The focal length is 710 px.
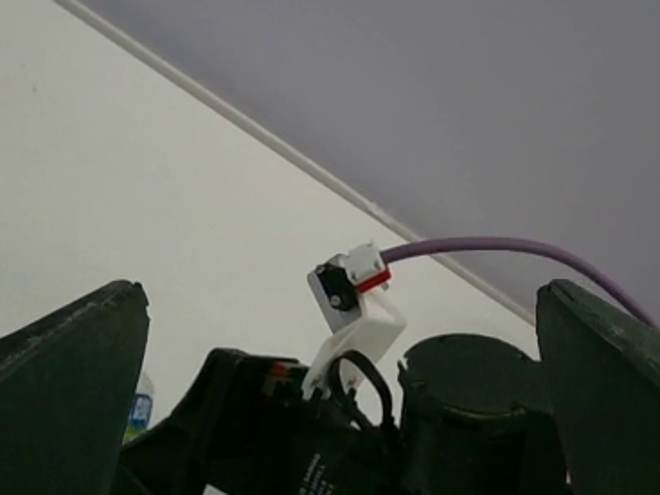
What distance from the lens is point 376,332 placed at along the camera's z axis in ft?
1.20

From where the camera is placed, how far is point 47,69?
64.5 cm

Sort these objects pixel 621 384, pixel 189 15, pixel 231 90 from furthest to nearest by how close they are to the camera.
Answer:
pixel 231 90, pixel 189 15, pixel 621 384

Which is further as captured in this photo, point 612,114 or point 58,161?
point 612,114

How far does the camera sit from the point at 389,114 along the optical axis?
0.84 meters

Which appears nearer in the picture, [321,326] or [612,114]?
[321,326]

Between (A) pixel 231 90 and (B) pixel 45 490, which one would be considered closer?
(B) pixel 45 490

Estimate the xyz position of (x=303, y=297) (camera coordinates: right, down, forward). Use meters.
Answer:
(-0.026, 0.049, 0.701)

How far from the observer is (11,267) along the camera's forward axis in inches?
19.77

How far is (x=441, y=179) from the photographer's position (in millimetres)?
901

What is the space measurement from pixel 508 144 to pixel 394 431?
0.63 meters

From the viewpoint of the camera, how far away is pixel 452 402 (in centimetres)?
26.5

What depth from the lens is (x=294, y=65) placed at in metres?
0.80

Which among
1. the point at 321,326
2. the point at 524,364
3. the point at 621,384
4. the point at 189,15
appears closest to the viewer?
the point at 621,384

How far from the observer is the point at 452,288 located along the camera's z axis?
3.049ft

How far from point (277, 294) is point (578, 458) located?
1.843 feet

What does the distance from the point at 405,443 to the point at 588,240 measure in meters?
0.76

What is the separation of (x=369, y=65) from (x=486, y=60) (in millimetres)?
133

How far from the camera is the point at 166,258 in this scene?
608mm

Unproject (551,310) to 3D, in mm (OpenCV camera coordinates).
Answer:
(45, 13, 141)

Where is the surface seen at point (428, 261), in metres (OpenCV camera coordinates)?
(0.131, 0.018, 0.920)

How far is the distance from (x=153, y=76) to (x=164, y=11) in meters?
0.08

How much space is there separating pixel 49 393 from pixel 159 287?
48.6 centimetres
